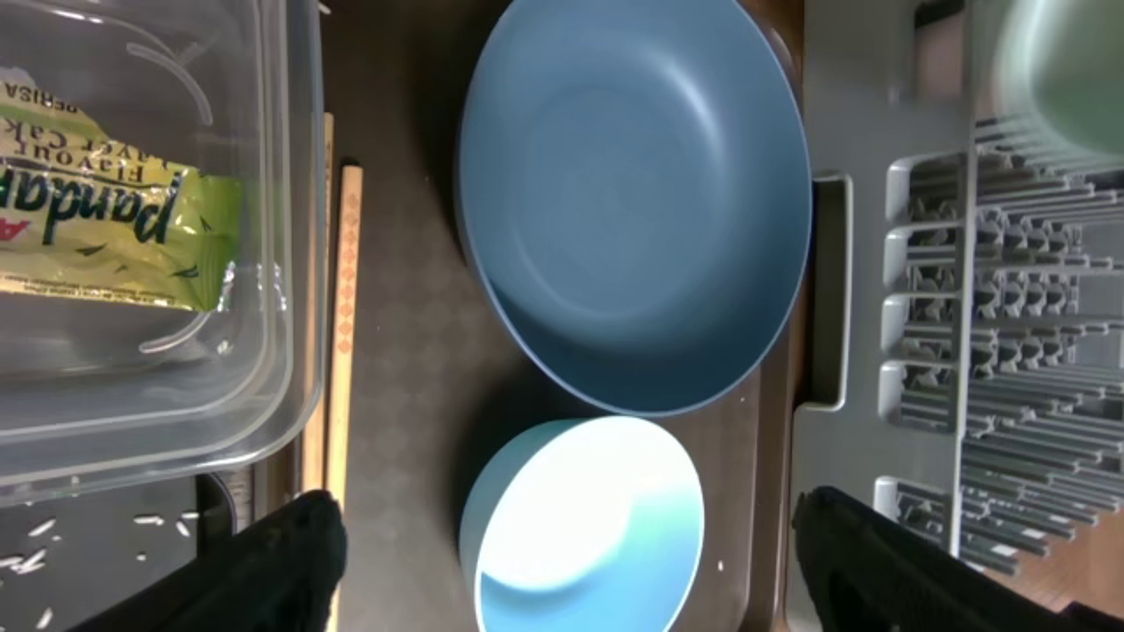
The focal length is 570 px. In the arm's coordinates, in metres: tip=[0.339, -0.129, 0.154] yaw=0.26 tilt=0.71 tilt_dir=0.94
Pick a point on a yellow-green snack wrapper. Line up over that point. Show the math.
Yellow-green snack wrapper: at (118, 220)
Spot straight below the gripper: (344, 390)
Gap right in the picture: about -0.069 m
Gap up in the picture: about 0.058 m
Picture right, in the arm's axes = (cos(yaw), sin(yaw)) = (cos(0.26), sin(0.26)) = (0.966, 0.257)
Picture up, in the arm's axes = (-sin(yaw), cos(yaw)) = (-0.257, 0.966)
Move = gap right * picture right + gap up * picture up = -0.069 * (0.966, 0.257) + 0.058 * (-0.257, 0.966) = (-0.082, 0.038) m
Target = tip + move = (0.339, -0.129) + (-0.082, 0.038) = (0.257, -0.091) m
Length of the move = sqrt((-0.082)^2 + 0.038^2) = 0.090 m
Lined up before moving (within 0.02 m)? 0.090 >= 0.02, so no
